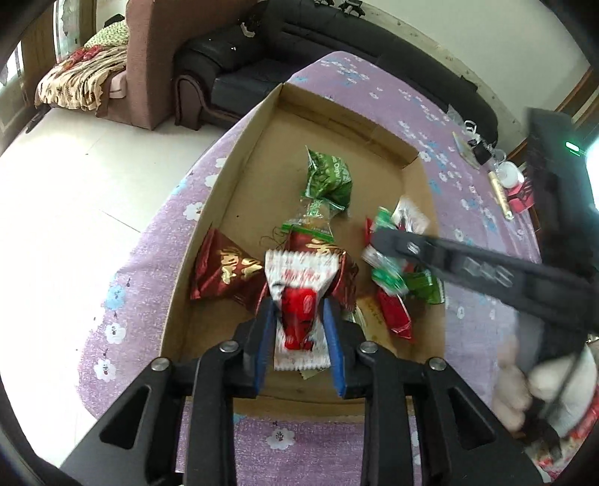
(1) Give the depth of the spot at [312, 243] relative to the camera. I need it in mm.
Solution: That's 153 mm.
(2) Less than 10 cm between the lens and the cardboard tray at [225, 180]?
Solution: nope
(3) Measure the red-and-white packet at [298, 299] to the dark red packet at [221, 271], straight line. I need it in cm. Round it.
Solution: 5 cm or so.
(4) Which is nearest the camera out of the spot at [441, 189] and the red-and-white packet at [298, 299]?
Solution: Closer: the red-and-white packet at [298, 299]
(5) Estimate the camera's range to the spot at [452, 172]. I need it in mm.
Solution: About 354 mm.
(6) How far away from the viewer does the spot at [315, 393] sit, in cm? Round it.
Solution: About 14 cm.
